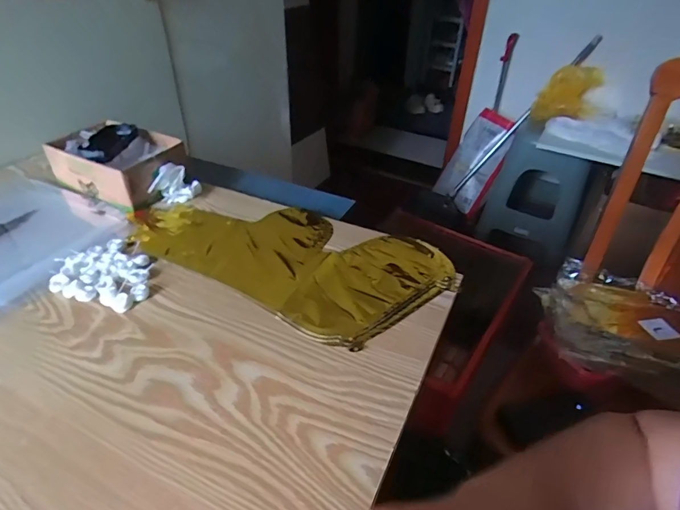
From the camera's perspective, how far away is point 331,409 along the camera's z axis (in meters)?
0.377

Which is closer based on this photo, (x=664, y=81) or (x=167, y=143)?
(x=167, y=143)

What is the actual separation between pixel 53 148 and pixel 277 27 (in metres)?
1.042

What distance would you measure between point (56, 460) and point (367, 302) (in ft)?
1.044

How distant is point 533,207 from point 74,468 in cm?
244.2

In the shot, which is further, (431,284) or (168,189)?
(168,189)

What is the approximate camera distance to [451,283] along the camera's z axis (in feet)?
1.711

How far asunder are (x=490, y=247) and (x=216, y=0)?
1384 millimetres

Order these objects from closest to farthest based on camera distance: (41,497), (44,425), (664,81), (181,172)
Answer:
(41,497)
(44,425)
(181,172)
(664,81)

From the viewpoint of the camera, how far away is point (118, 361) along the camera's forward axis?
0.417 meters

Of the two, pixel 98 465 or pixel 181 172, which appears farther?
pixel 181 172

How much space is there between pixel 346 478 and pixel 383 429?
5.3 cm

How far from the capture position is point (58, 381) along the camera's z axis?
398 millimetres

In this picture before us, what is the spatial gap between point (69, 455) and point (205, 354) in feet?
0.444

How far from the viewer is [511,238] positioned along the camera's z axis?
2047 mm

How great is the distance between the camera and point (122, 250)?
55.4 centimetres

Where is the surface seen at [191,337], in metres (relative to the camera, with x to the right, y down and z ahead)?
(-0.159, 0.088, 0.443)

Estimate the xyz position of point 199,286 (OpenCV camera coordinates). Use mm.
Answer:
(-172, 38, 507)

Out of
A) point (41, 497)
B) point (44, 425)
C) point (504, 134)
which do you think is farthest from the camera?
point (504, 134)

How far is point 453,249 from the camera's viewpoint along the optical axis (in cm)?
102.4

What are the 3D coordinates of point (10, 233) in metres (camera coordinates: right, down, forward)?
(-0.465, -0.031, 0.584)

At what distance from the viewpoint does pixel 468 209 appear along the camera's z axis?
2.415 m

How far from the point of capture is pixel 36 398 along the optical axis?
38.3cm
